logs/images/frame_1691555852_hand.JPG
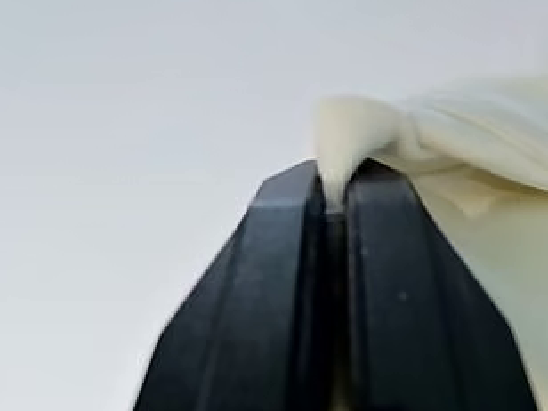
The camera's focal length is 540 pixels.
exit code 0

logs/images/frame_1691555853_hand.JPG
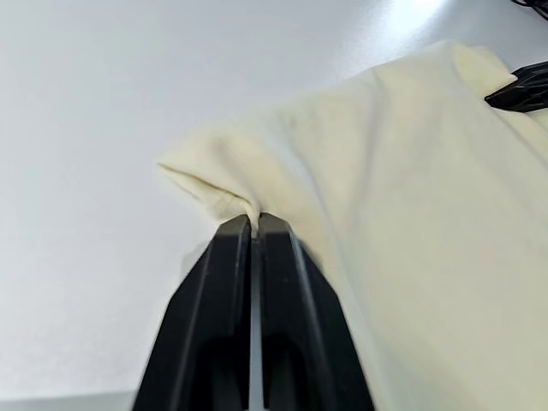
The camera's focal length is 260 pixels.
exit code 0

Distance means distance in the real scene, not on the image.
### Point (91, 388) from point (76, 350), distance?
0.5 inches

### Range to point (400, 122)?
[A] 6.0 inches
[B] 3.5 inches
A

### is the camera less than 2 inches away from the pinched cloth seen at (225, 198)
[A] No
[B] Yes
A

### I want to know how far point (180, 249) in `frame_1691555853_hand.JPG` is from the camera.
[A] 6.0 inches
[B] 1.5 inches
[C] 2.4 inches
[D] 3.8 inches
D

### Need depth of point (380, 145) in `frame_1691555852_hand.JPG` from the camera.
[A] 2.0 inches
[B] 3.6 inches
B

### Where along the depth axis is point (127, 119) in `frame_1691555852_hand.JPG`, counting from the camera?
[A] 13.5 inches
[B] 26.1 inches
A

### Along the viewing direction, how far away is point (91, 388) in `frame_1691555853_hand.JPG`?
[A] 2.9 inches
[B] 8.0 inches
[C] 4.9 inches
A

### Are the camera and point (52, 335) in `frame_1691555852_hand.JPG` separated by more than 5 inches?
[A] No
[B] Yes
B

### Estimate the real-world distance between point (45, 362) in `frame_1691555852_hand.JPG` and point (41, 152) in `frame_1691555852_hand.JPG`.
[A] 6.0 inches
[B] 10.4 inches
A

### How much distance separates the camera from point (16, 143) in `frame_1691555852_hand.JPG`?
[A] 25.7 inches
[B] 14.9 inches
B

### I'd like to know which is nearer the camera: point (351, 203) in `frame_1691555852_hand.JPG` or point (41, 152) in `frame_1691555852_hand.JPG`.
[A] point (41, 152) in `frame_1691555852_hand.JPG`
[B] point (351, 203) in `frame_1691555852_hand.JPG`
B

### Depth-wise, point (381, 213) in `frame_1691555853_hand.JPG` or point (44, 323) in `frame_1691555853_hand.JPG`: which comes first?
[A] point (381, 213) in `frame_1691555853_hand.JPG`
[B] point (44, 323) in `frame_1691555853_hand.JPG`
B

